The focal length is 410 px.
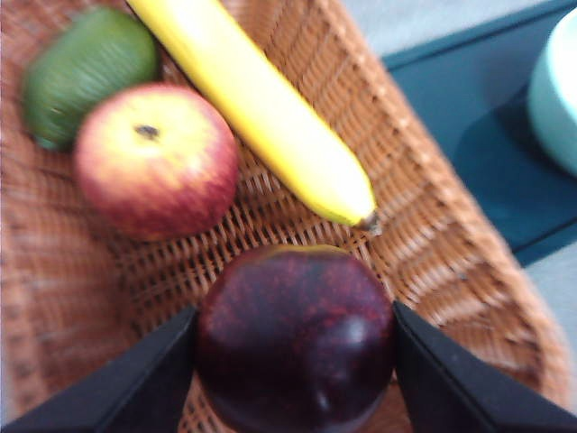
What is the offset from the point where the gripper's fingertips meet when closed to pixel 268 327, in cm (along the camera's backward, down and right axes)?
(2.3, -0.3, -0.8)

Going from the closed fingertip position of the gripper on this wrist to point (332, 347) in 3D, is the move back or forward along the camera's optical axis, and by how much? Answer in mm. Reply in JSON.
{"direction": "back", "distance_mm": 25}

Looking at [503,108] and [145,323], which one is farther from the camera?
[503,108]

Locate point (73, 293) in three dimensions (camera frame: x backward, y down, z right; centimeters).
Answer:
(-18.0, 3.3, -9.7)

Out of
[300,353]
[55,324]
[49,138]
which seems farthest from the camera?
[49,138]

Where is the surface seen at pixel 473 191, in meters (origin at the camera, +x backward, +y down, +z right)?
(-0.252, -0.016, 0.110)

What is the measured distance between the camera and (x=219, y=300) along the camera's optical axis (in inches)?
4.32

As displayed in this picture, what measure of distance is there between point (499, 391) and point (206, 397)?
7.1cm

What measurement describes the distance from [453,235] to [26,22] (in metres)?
0.24

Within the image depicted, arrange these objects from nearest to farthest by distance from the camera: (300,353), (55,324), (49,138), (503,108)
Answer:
(300,353)
(55,324)
(49,138)
(503,108)

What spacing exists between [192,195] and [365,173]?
0.09m

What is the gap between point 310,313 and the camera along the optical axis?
101 mm

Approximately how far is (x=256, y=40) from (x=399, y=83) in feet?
0.33

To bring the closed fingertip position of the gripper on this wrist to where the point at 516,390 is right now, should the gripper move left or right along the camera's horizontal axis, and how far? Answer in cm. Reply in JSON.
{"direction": "right", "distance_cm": 4.0}

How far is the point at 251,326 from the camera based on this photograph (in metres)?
0.10

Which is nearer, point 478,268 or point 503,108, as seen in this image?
point 478,268

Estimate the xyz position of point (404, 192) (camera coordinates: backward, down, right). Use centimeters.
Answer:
(-20.0, -1.2, 5.3)

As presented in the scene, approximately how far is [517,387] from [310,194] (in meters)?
0.13

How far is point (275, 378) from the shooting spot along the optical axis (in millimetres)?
97

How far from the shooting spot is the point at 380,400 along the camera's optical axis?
4.21 inches

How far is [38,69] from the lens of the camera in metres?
0.20

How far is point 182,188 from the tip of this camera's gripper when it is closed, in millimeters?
78

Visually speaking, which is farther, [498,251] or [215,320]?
[498,251]

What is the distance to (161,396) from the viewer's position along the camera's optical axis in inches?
3.77

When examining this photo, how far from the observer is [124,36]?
20.8 cm

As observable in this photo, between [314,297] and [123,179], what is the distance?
10.2 centimetres

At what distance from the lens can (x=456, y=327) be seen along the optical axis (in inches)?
7.59
